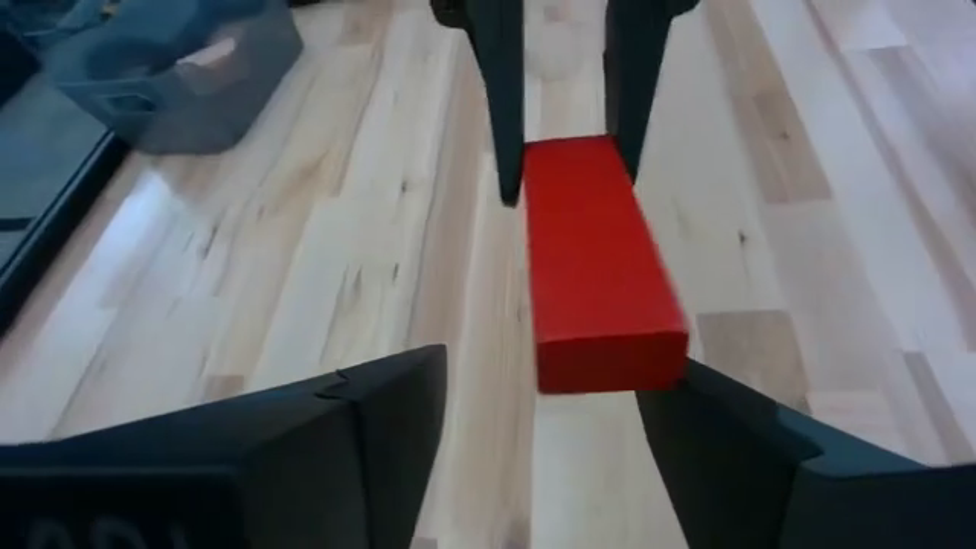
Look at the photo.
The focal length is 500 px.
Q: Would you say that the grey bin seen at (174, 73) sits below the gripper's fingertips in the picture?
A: No
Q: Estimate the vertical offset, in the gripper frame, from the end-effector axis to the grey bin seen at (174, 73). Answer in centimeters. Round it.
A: Up: 8 centimeters
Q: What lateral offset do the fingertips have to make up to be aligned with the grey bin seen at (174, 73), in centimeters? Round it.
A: Left: 27 centimeters
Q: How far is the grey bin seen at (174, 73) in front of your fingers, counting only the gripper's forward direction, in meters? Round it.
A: 0.33 meters
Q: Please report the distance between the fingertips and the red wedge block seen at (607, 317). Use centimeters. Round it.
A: 3 centimeters
